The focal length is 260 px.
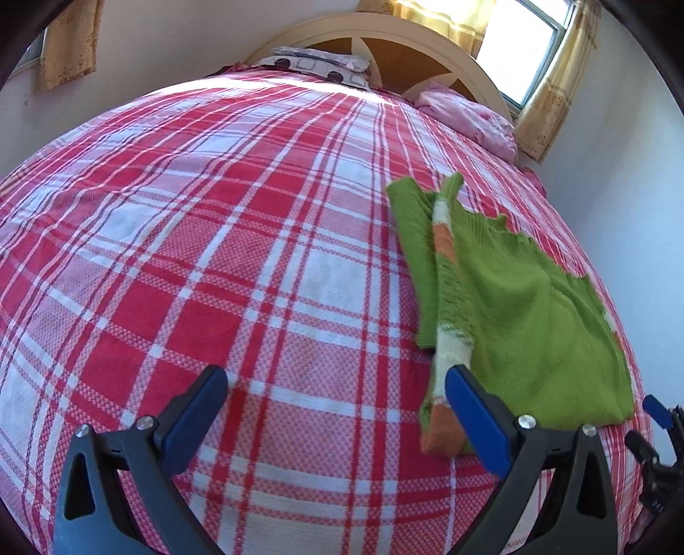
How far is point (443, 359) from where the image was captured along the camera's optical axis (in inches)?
4.83

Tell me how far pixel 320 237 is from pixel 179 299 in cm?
10.6

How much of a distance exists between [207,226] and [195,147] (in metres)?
0.150

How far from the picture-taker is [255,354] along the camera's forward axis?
120mm

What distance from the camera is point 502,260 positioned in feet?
0.768

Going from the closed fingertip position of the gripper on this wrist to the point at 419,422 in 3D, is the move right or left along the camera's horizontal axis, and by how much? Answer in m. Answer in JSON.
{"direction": "right", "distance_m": 0.044}

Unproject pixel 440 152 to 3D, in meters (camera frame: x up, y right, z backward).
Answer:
(0.319, 0.243, -0.503)

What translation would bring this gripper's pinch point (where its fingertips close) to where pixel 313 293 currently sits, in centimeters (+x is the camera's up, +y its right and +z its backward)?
(3.4, -1.2, -2.3)

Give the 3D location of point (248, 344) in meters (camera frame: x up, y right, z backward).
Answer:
(-0.026, -0.042, -0.123)

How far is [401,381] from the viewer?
0.437 feet

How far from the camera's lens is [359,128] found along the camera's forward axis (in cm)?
40.5

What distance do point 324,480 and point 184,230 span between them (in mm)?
171

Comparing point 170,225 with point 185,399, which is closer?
point 185,399

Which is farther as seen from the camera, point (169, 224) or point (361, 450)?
point (169, 224)

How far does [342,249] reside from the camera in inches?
7.32

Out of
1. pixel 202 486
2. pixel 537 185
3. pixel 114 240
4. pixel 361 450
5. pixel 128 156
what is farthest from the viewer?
pixel 537 185

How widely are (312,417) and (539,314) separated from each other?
209mm

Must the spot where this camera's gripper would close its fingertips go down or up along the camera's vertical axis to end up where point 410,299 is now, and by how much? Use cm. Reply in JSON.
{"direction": "up", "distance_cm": 2.9}

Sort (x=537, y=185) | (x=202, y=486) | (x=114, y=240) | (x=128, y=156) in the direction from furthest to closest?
(x=537, y=185) → (x=128, y=156) → (x=114, y=240) → (x=202, y=486)

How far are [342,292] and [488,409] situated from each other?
0.358ft

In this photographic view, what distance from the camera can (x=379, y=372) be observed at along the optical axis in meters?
0.133

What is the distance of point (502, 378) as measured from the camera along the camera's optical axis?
133 millimetres

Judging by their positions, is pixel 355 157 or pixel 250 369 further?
pixel 355 157

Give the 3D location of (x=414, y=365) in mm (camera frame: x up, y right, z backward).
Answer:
(-43, 47, -142)

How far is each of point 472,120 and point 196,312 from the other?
4.524ft

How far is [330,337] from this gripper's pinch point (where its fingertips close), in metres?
0.013

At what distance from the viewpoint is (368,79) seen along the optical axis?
1153mm
